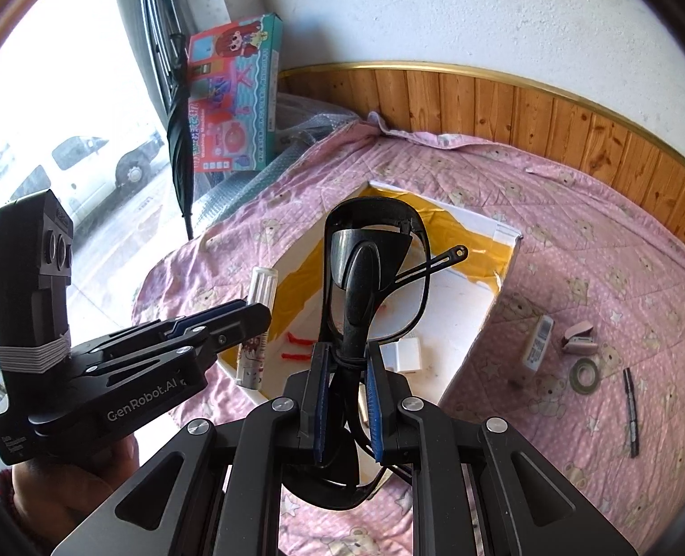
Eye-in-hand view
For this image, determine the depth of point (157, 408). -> 7.5 cm.
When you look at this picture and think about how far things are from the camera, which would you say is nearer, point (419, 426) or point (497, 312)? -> Point (419, 426).
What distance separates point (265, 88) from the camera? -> 59.5 cm.
